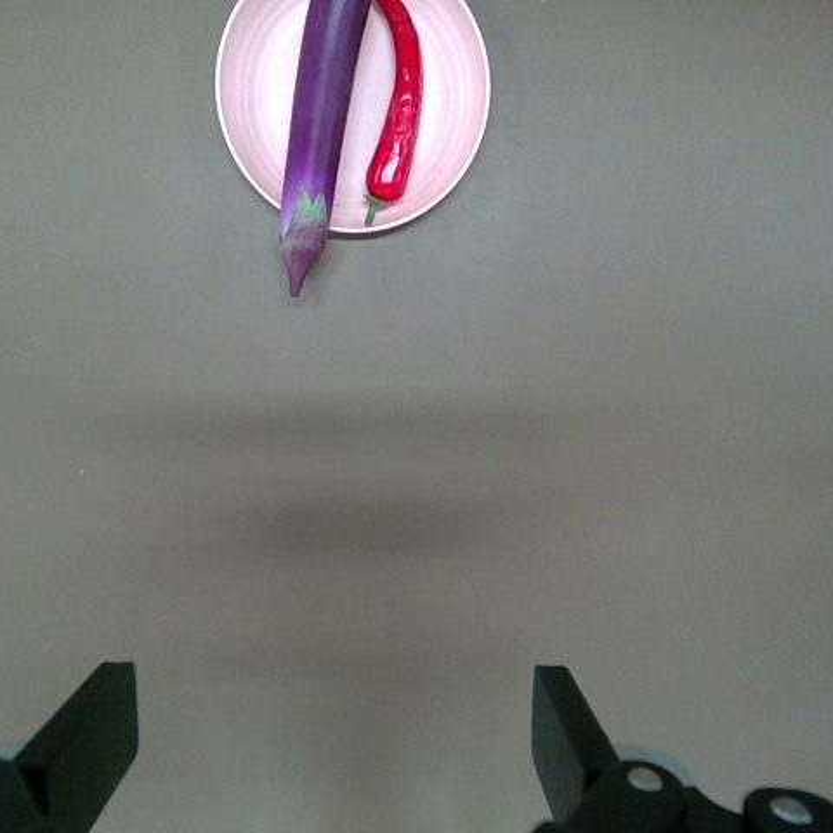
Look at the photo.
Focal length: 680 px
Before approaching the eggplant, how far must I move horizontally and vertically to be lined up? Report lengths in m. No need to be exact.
Left by 0.04 metres; up by 0.21 metres.
